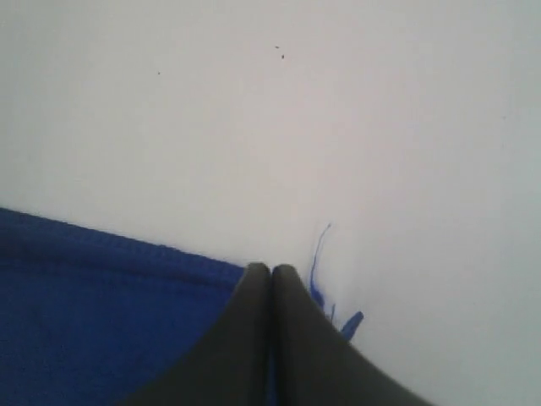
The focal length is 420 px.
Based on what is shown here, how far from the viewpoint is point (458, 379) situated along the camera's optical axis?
157 millimetres

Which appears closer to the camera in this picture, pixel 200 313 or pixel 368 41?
pixel 200 313

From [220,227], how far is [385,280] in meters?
0.073

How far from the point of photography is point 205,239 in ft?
0.594

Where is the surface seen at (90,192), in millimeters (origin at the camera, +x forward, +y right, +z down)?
(191, -81, 3)

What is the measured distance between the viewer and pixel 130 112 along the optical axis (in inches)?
8.07

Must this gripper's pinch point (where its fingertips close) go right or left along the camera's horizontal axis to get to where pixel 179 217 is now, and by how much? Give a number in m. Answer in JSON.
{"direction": "left", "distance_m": 0.039}

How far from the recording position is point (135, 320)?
16.9 centimetres

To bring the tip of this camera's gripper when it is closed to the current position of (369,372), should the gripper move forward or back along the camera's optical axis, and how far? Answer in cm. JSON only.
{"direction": "back", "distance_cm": 5.2}

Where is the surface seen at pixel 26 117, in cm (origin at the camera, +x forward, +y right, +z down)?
(20.7, -11.9, -3.4)

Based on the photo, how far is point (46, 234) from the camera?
18.4 centimetres

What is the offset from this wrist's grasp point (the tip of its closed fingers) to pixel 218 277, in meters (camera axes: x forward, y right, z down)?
(0.053, -0.020, 0.007)

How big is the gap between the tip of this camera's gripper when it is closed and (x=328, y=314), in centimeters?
5.7

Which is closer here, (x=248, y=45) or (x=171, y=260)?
(x=171, y=260)

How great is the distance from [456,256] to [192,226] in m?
0.112

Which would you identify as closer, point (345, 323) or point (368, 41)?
point (345, 323)

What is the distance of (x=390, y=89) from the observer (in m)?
0.202

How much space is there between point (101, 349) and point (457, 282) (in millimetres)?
144

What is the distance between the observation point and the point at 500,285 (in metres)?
0.168

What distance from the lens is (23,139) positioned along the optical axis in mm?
203

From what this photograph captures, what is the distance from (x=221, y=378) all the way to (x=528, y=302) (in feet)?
0.492

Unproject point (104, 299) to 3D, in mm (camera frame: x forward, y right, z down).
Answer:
(173, -68, 47)

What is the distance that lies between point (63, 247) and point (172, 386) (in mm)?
142

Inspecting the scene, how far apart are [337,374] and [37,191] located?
17.4 cm

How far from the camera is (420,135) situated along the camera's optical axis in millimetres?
193
